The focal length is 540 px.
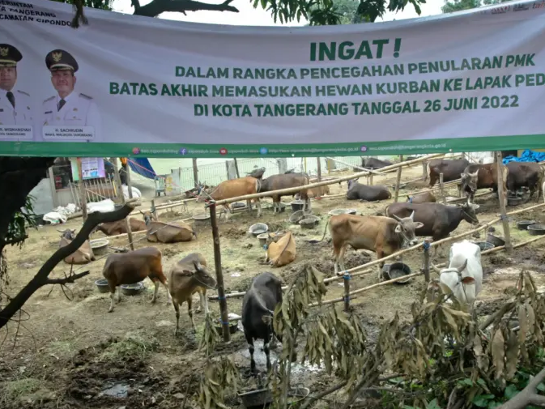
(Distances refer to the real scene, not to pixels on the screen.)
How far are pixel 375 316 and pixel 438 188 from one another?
10.6 meters

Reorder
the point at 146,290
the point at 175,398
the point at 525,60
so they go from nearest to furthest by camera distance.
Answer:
the point at 525,60
the point at 175,398
the point at 146,290

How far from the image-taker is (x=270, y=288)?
7.76 meters

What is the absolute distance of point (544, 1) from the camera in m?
3.32

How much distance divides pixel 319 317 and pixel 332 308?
0.40 feet

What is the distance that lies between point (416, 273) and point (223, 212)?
27.6 feet

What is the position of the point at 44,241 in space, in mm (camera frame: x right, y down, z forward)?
(-6448, 1051, 15368)

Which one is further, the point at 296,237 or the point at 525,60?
the point at 296,237

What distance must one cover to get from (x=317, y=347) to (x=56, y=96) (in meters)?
2.41

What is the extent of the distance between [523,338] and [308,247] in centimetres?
960

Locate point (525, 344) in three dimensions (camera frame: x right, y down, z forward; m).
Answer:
(1.90, 1.05, 4.03)

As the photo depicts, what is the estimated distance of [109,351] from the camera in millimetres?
8008

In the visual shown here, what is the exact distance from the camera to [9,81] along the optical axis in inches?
137

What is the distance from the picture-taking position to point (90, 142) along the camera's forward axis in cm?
356

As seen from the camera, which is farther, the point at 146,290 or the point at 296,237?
the point at 296,237

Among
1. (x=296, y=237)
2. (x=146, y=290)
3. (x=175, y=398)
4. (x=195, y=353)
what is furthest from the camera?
(x=296, y=237)

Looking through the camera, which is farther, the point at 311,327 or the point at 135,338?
the point at 135,338

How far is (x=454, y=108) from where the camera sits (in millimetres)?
3482

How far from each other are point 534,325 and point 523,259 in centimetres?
792

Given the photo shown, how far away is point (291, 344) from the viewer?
3920 mm

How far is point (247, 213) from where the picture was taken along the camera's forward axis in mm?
17111

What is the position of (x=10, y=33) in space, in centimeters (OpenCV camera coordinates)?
(-165, -108, 343)

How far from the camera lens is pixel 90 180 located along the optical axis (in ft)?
65.2
